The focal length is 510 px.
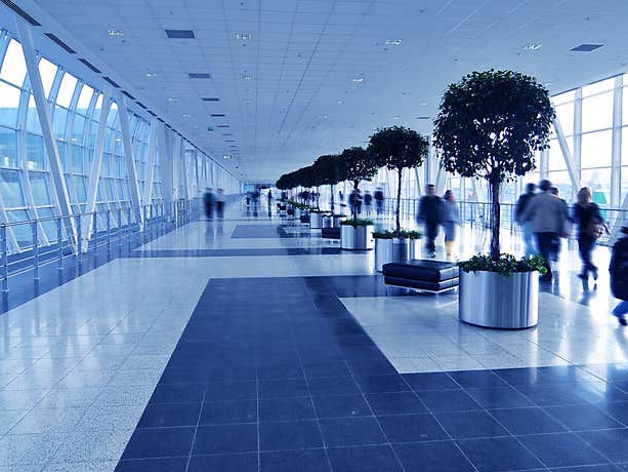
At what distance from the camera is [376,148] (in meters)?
11.0

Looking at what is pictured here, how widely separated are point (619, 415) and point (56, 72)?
19.2 metres

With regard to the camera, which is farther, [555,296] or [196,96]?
[196,96]

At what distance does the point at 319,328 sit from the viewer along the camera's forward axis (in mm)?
5883

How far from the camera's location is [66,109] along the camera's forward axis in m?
19.8

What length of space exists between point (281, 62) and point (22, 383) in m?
11.1

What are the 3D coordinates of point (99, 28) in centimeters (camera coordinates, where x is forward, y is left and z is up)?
(1065, 452, 438)

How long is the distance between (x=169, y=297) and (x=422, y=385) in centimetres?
462

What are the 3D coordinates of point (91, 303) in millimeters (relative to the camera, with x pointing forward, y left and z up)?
(7121, 3146, -949)

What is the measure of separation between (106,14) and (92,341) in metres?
7.25

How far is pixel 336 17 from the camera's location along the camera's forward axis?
10.1 m

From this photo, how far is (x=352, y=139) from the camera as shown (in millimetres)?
31722

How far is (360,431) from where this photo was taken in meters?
3.32

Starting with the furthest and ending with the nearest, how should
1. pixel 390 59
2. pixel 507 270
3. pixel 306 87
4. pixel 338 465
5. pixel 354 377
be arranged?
pixel 306 87 → pixel 390 59 → pixel 507 270 → pixel 354 377 → pixel 338 465

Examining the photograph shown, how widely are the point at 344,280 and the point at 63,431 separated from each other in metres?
6.19

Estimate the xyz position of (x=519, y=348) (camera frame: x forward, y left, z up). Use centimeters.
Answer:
(513, -203, -111)

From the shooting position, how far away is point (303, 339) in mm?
5471

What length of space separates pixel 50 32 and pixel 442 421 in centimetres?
1141

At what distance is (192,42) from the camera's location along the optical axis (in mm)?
11592

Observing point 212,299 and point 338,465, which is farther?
point 212,299

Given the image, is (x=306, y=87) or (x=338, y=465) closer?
(x=338, y=465)

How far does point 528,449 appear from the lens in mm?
3113

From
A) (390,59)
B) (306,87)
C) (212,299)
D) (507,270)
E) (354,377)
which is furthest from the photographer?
(306,87)
